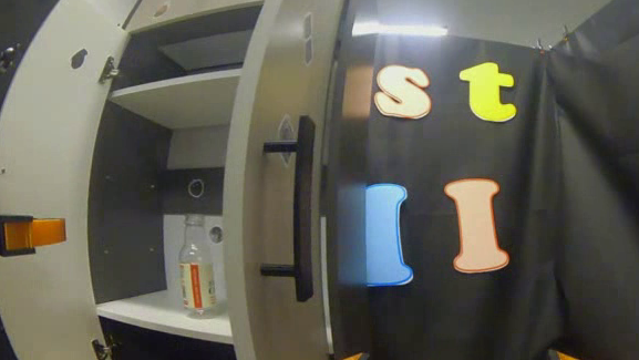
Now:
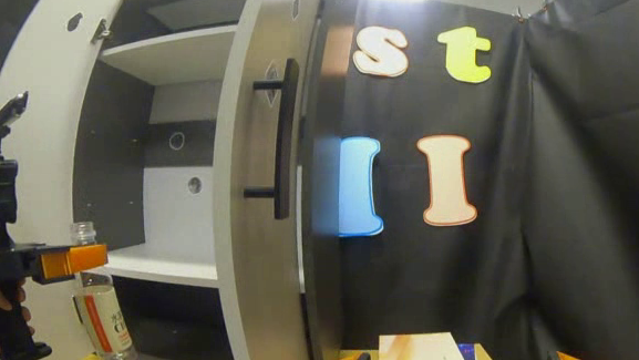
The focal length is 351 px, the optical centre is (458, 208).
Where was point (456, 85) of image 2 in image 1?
[481, 125]
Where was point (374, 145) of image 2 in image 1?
[401, 192]
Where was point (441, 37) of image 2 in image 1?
[463, 74]
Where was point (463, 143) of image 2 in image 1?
[492, 186]
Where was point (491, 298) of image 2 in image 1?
[525, 343]
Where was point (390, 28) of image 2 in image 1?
[410, 66]
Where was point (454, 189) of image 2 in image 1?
[485, 235]
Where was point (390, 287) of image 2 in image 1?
[421, 338]
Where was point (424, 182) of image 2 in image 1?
[454, 228]
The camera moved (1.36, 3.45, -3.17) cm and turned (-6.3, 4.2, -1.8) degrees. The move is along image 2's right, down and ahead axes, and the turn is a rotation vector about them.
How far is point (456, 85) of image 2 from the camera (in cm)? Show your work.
Same point in image 1: (481, 125)
Lens distortion: too large to triangulate
Estimated depth ≈ 112.9 cm
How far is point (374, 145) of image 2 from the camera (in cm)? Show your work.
Same point in image 1: (401, 192)
Lens distortion: too large to triangulate
Estimated depth ≈ 94.6 cm
